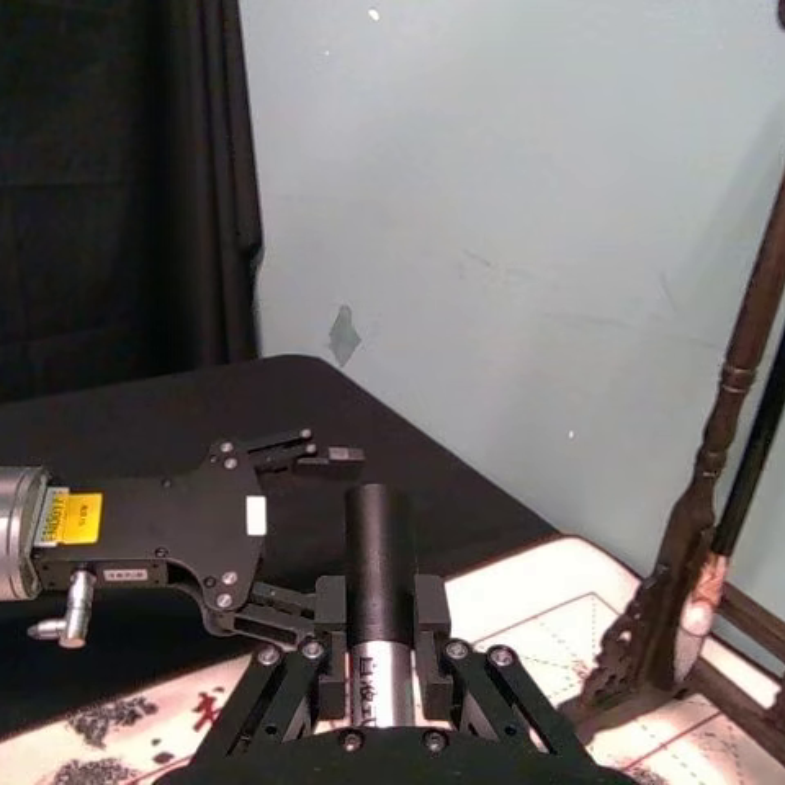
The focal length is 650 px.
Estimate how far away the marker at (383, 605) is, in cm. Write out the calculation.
True size ≈ 1.7 cm
Edge pixels: (347, 605), (414, 605)
Size in the image = 414 − 347 = 67 px
Distance from the camera = focal length × true size ÷ size in the image = 650 × 1.7 ÷ 67 = 16.5 cm
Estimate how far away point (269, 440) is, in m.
0.322
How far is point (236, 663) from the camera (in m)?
0.376
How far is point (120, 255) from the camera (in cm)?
83.2
